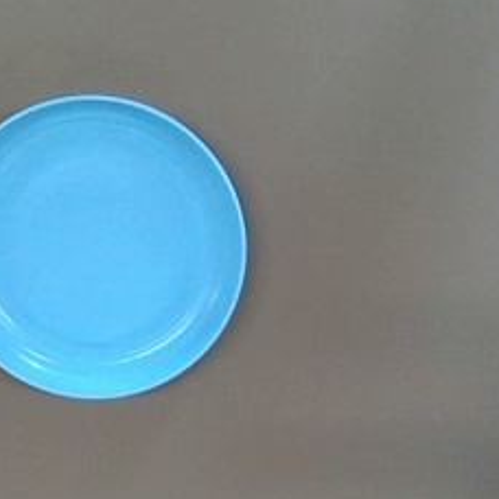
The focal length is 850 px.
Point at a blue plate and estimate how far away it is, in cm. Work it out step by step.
Position in the image: (93, 230)
Edge pixels: (94, 97), (94, 397)
Apparent size = 397 − 97 = 300 px
Physical size ≈ 19.8 cm
Distance = focal length × physical size ÷ apparent size = 850 × 19.8 ÷ 300 = 56.1 cm
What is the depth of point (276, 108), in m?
0.54
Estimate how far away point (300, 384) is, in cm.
59.5
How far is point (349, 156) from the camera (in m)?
0.55
